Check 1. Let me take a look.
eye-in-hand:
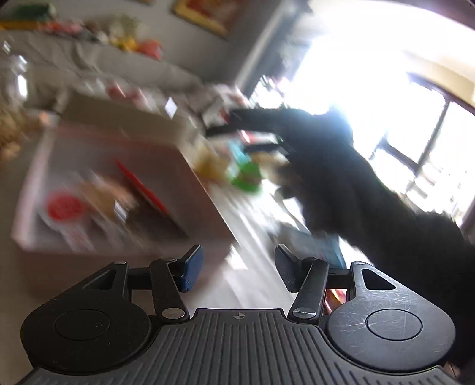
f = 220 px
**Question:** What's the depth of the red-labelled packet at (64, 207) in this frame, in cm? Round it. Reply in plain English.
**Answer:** Along the camera's viewing axis, the red-labelled packet at (64, 207) is 18 cm out.

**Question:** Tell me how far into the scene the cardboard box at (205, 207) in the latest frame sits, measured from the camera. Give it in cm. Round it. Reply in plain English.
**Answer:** Seen from the camera, the cardboard box at (205, 207) in the latest frame lies at a depth of 26 cm.

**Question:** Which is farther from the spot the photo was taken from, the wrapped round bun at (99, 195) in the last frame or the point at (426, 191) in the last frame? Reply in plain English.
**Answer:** Checking the wrapped round bun at (99, 195) in the last frame against the point at (426, 191) in the last frame, the farther from the camera turns out to be the point at (426, 191) in the last frame.

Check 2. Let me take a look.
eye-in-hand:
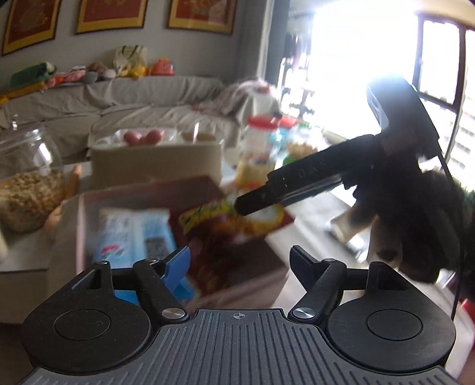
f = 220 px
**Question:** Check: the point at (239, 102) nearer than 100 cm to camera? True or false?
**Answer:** false

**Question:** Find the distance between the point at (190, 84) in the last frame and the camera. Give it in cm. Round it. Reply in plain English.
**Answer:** The point at (190, 84) in the last frame has a depth from the camera of 181 cm.

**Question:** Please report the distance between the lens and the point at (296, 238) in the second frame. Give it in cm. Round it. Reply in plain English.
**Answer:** The point at (296, 238) in the second frame sits 35 cm from the camera.

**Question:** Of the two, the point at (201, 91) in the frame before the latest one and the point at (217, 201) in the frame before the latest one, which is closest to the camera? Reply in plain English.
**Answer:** Measured from the camera, the closer of the point at (201, 91) in the frame before the latest one and the point at (217, 201) in the frame before the latest one is the point at (217, 201) in the frame before the latest one.

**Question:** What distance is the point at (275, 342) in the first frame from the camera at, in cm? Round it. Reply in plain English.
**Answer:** The distance between the camera and the point at (275, 342) in the first frame comes out to 5 cm.

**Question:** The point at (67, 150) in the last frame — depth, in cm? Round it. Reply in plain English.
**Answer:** The distance from the camera to the point at (67, 150) in the last frame is 108 cm.

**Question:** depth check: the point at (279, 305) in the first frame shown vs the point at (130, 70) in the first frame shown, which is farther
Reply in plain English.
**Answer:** Of the point at (279, 305) in the first frame shown and the point at (130, 70) in the first frame shown, the more remote from the camera is the point at (130, 70) in the first frame shown.

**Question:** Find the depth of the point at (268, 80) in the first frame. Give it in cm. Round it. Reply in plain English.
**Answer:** The point at (268, 80) in the first frame is at a depth of 285 cm.

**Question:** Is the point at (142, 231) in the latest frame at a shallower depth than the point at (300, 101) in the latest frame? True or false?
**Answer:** true

